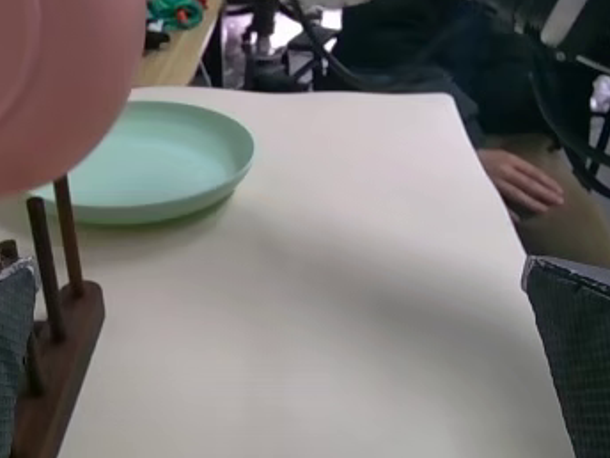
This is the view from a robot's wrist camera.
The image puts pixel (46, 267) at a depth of 29 cm.
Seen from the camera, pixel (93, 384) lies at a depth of 32 cm.
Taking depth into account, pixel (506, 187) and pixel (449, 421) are 68 cm apart.
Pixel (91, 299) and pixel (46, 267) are 6 cm apart.
